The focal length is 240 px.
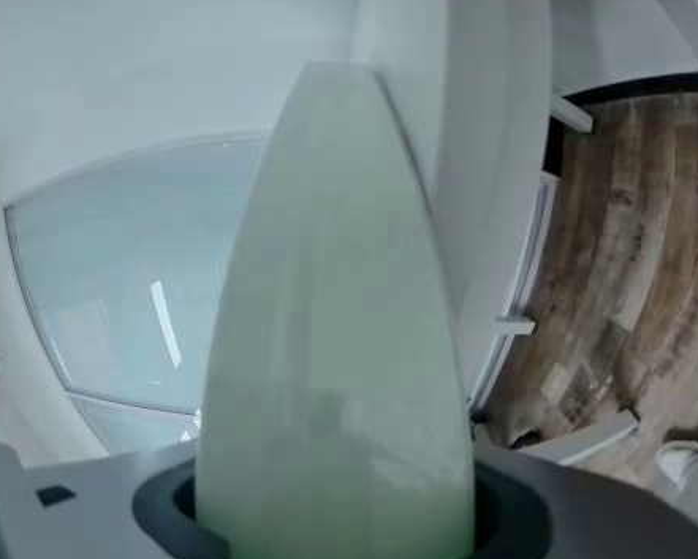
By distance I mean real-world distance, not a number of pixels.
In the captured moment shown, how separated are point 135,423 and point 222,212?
1.334 metres

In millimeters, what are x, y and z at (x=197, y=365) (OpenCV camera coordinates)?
(-639, 344, 851)

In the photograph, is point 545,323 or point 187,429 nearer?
point 545,323

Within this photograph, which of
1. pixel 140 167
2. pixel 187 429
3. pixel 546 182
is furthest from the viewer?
pixel 187 429

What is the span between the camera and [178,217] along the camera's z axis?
0.682m

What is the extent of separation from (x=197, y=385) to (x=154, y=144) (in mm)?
955

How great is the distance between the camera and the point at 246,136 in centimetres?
63.9

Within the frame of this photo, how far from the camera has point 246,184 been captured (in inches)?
26.99

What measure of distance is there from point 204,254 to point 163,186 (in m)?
0.267

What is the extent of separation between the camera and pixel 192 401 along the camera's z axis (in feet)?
2.980

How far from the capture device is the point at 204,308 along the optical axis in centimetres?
78.3

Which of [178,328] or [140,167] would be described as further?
[178,328]

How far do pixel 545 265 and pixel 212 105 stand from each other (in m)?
1.273

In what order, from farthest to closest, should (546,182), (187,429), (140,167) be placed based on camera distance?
(187,429), (546,182), (140,167)

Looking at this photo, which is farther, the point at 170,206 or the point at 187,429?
the point at 187,429

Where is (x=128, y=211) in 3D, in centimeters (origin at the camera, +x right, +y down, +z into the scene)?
(-75.4, -26.3, 64.6)

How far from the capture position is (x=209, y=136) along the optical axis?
24.39 inches

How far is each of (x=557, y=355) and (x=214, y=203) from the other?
1330 millimetres

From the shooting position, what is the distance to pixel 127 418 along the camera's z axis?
2.990 feet

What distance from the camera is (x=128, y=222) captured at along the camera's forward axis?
0.656 metres

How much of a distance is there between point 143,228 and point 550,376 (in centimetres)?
160.6

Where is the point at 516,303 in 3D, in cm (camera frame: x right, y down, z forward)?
(68.5, 8.0, 86.4)

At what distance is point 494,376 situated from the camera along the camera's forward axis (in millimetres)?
975
